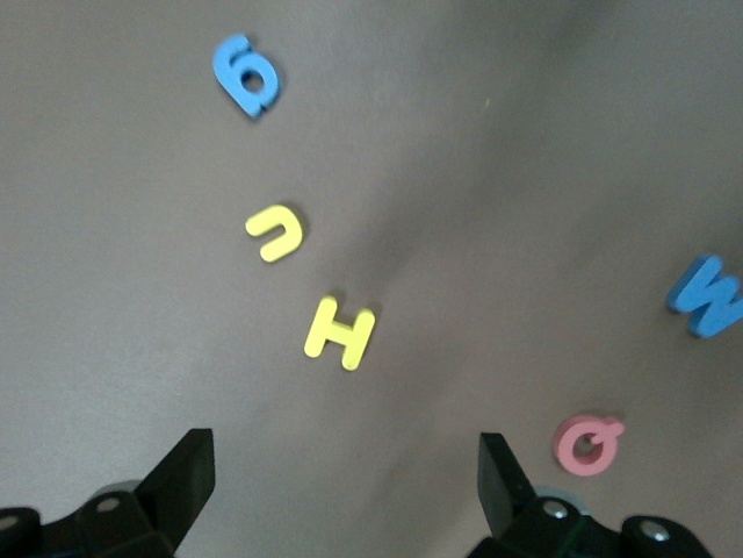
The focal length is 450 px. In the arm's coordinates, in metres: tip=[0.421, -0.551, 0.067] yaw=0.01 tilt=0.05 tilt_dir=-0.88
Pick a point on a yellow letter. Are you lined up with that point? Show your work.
Yellow letter: pixel (354, 336)
Going straight down, the gripper lands at: (351, 382)
Error right in the image ~ 0.003 m
Error up in the image ~ 0.027 m
Image right, in the arm's axes = (cos(yaw), sin(yaw)) = (cos(0.01), sin(0.01)) = (1.000, 0.010)
Image up, in the arm's axes = (-sin(yaw), cos(yaw)) = (-0.010, 1.000)
Move = error right * image right + error up * image up = 0.003 * (1.000, 0.010) + 0.027 * (-0.010, 1.000) = (0.003, 0.027) m
Goal = tip + move = (0.421, -0.551) + (0.003, 0.027) = (0.424, -0.524) m
Distance to move = sqrt(0.003**2 + 0.027**2) = 0.027 m
Lined up (within 0.02 m)? 0.027 >= 0.02, so no
